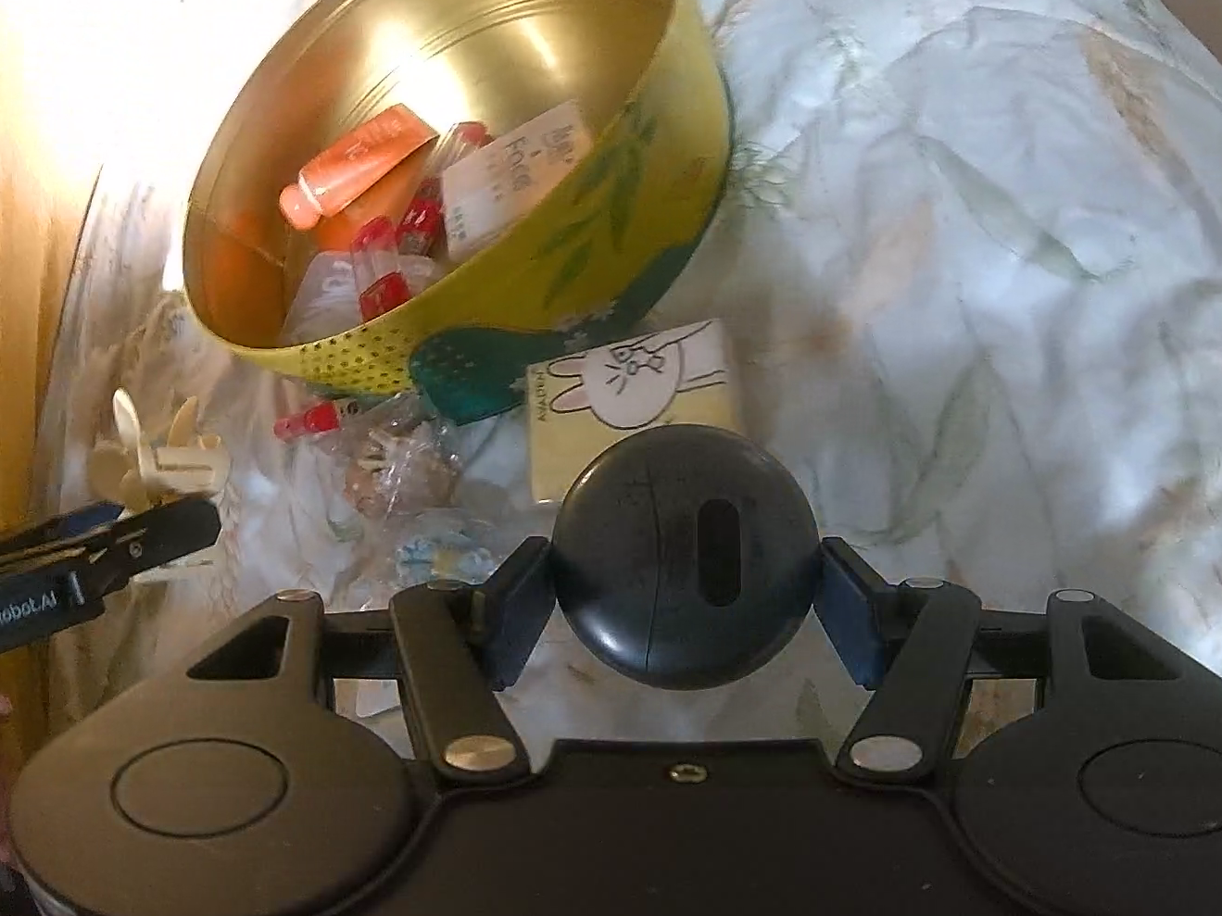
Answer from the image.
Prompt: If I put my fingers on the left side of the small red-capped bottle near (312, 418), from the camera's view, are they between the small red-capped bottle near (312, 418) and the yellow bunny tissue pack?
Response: No.

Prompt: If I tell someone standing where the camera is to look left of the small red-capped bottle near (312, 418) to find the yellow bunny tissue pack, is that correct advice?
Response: No.

